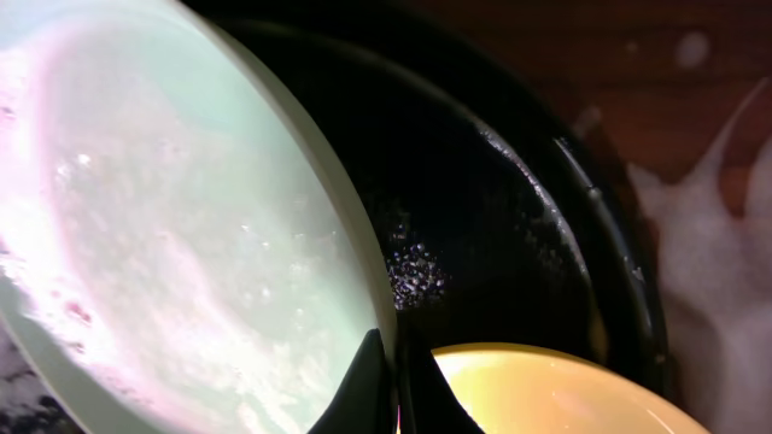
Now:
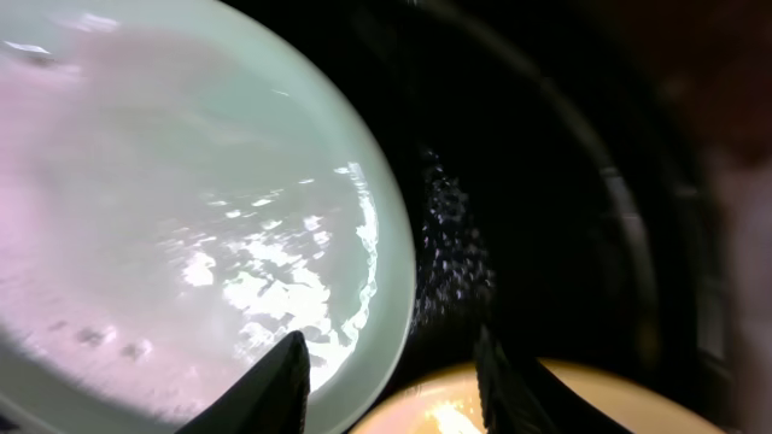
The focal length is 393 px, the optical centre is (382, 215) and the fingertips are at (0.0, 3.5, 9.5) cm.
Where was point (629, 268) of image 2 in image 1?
[567, 268]
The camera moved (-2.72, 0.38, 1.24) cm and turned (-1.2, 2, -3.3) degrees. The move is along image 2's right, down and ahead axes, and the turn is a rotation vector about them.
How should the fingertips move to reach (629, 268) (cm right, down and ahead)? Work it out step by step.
In image 1: (567, 268)
Lens distortion: small
With the camera's turn undone = (567, 268) rotated by (1.2, -2, 3.3) degrees = (547, 269)
Disparity in x = 547 - 629 = -82 px
Pixels from centre = 547 - 382 = 165 px
Depth = (focal length * move right - pixels from centre * move ahead) / disparity = (393 * (-2.72) - 165 * 1.24) / (-82) = (-1068.96 - 204.6) / (-82) = -1273.56 / (-82) = 15.5 cm
Right of the camera = (x - centre x) * depth / focal length = (629 - 382) * 15.5 / 393 = 9.7 cm
Down from the camera = (y - centre y) * depth / focal length = (268 - 215) * 15.5 / 393 = 2.1 cm
From the fingertips = (right, down, depth) - fingertips = (9.7, 2.1, 15.5) - (0.0, 3.5, 9.5) = (9.7, -1.4, 6.0) cm
If I closed now, would that point be between the fingertips? no
